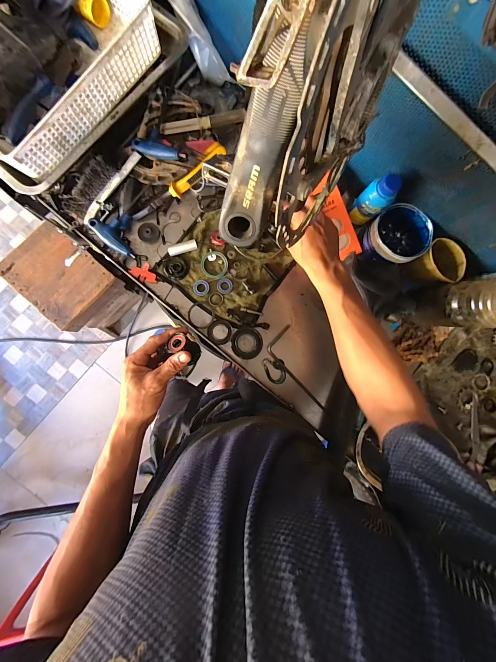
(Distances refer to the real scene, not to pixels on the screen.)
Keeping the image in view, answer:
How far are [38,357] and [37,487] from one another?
57.6cm

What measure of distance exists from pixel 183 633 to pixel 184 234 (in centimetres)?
52.3

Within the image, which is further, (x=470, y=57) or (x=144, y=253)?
(x=144, y=253)

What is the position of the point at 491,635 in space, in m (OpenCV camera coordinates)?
(0.138, 0.170, 0.173)

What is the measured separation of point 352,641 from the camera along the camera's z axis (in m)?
0.168

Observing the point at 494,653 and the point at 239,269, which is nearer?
the point at 494,653

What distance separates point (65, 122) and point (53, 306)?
2.299 ft

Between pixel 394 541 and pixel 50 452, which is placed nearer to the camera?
pixel 394 541

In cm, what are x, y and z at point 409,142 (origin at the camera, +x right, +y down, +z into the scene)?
(24.2, -28.6, 40.0)

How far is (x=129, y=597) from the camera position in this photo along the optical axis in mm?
218

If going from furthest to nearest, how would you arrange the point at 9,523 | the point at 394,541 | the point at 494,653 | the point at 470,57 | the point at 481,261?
the point at 9,523 → the point at 481,261 → the point at 470,57 → the point at 394,541 → the point at 494,653

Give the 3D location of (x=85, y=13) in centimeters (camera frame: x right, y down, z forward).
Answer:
(-26.3, -51.9, 42.5)

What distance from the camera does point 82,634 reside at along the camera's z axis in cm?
21.0

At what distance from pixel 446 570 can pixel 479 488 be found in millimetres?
86

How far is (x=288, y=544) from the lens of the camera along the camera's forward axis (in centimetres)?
22.5

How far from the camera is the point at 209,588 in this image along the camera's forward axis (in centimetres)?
20.9

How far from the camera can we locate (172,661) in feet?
0.581

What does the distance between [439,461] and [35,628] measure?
1.483 ft

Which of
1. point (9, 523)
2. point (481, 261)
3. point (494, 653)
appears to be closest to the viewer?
point (494, 653)

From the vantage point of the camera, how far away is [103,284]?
96.5 centimetres

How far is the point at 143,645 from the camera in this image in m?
0.187

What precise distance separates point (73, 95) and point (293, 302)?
483 millimetres

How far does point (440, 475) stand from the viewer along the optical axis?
27.6 centimetres
